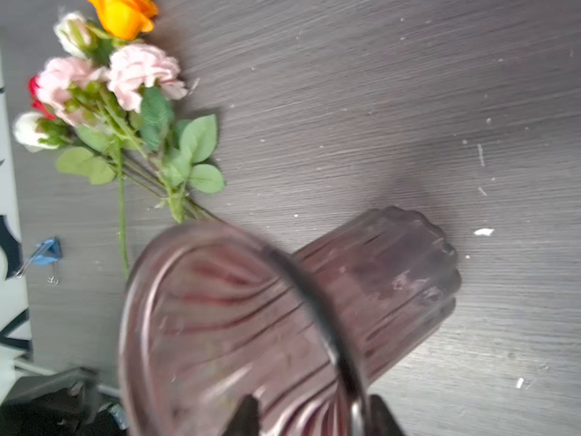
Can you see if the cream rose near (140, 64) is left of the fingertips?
yes

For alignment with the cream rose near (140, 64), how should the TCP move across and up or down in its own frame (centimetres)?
18.1 to the left / 8.8 up

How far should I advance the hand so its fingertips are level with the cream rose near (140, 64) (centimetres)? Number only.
30.2

